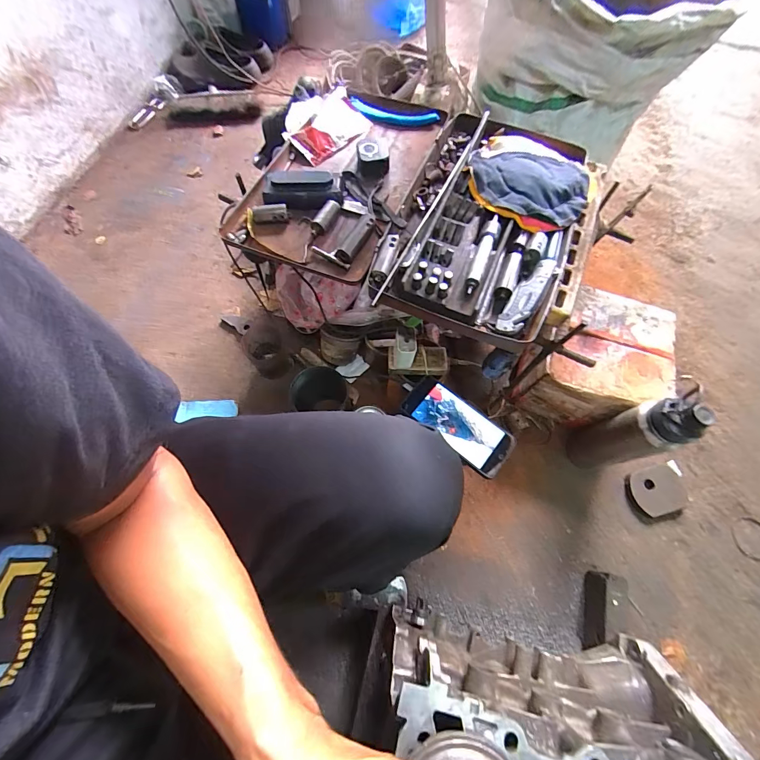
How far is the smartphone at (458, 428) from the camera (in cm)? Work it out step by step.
Edge pixels: (412, 389), (506, 461)
True size across the view: about 17.7 cm
Size in pixels = sqrt((506 - 412)^2 + (461 - 389)^2) = 118 px
Focal length: about 360 px
Distance = focal length * true size / size in pixels = 360 * 17.7 / 118 = 54.0 cm
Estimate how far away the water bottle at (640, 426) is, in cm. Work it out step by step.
Edge pixels: (569, 458), (710, 407)
True size across the view: about 25.7 cm
Size in pixels = sqrt((710 - 569)^2 + (458 - 407)^2) = 150 px
Distance = focal length * true size / size in pixels = 360 * 25.7 / 150 = 61.7 cm
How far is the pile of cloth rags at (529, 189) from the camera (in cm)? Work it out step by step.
Edge pixels: (472, 154), (583, 210)
True size across the view: about 16.8 cm
Size in pixels = sqrt((583 - 472)^2 + (210 - 154)^2) = 124 px
Distance = focal length * true size / size in pixels = 360 * 16.8 / 124 = 48.8 cm
